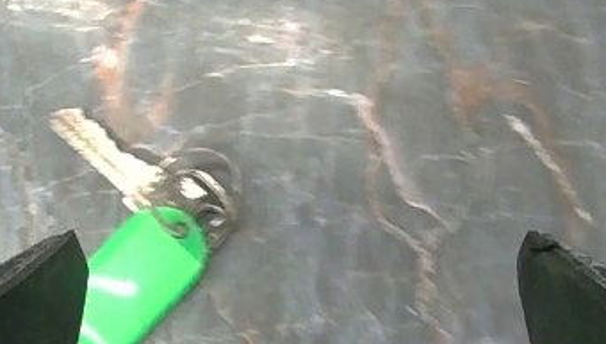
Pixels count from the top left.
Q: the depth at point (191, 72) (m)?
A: 0.196 m
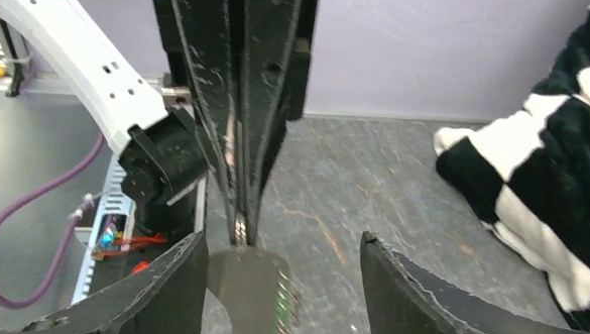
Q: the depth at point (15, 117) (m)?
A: 0.620 m
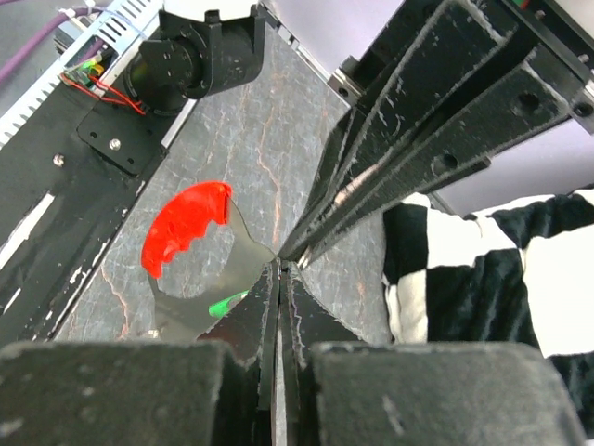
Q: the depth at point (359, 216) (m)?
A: 0.163 m
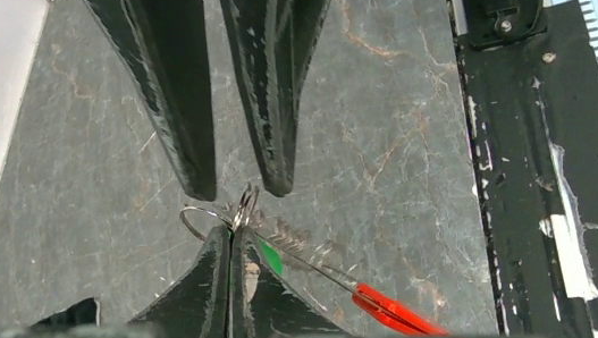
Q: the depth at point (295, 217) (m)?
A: 0.532 m
